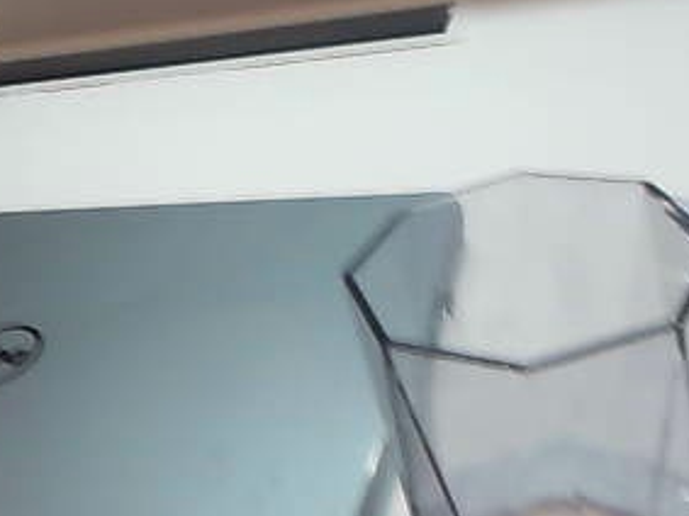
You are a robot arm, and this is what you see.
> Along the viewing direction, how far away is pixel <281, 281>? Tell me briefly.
The distance between the lens and pixel <281, 281> is 42 centimeters.
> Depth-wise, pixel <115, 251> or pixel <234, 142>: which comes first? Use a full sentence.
For pixel <115, 251> versus pixel <234, 142>, closer to the camera is pixel <115, 251>.
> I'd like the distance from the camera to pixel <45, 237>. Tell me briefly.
The image puts pixel <45, 237> at a depth of 49 centimeters.
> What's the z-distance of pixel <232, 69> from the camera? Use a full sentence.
As far as I can tell, pixel <232, 69> is 69 centimeters from the camera.
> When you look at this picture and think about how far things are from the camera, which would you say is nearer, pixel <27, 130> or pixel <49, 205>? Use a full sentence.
Of pixel <27, 130> and pixel <49, 205>, the shallower in depth is pixel <49, 205>.
